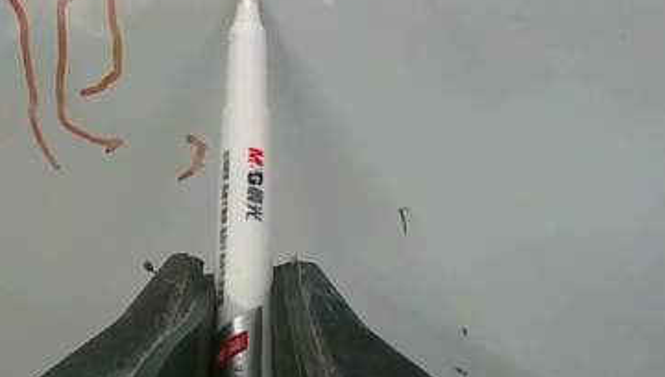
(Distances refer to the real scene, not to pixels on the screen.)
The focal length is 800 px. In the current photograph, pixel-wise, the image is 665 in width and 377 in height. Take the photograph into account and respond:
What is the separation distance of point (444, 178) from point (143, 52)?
0.257 ft

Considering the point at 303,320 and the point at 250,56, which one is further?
the point at 250,56

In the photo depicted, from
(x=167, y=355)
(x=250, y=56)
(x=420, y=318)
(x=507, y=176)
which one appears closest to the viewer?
(x=167, y=355)

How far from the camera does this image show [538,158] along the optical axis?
0.19 metres

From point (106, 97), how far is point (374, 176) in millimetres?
70

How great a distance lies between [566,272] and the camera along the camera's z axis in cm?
20.0

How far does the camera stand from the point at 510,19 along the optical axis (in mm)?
172

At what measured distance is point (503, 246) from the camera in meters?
0.20

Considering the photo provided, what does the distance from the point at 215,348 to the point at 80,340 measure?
13.4cm

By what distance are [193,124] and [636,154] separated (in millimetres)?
103

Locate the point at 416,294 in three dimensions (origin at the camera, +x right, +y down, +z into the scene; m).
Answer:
(0.021, 0.027, 0.211)

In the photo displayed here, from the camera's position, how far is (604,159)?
184 millimetres

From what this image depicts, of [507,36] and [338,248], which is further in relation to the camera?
[338,248]

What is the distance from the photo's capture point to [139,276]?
22.5 cm

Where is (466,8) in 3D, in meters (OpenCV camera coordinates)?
(0.028, -0.038, 0.173)

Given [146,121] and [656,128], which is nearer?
[656,128]

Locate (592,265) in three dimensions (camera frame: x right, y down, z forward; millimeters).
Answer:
(61, 18, 198)

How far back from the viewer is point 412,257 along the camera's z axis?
0.676ft

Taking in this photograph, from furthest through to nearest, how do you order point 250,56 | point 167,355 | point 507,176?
point 507,176 > point 250,56 > point 167,355

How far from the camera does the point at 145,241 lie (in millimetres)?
219

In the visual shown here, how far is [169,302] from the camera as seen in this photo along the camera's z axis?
0.11 meters

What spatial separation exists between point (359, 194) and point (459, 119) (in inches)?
1.24

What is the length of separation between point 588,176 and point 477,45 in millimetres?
40
